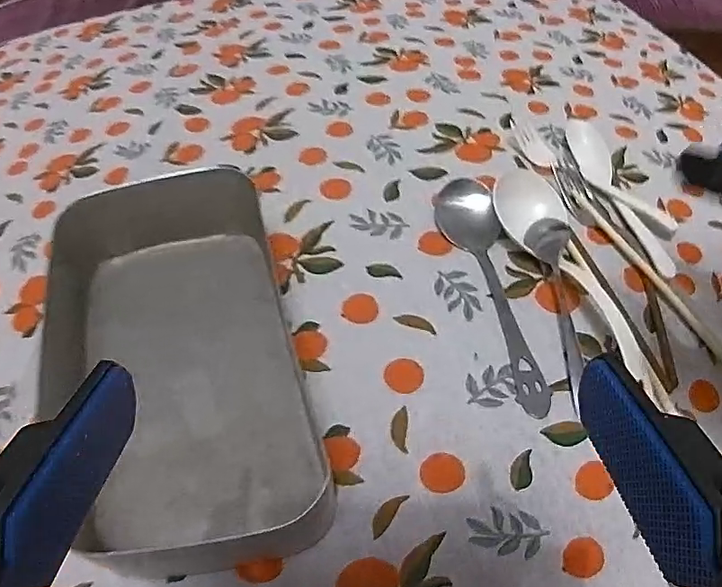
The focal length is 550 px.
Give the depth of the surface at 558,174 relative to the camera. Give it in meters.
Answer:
0.380 m.
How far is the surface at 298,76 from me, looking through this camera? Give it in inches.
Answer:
18.4 in.
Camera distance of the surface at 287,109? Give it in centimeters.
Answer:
43.5 cm.
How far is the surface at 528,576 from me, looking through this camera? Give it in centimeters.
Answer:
21.9 cm.
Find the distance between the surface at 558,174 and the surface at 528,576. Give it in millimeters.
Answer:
277 mm.
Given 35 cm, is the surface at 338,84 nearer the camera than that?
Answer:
No.
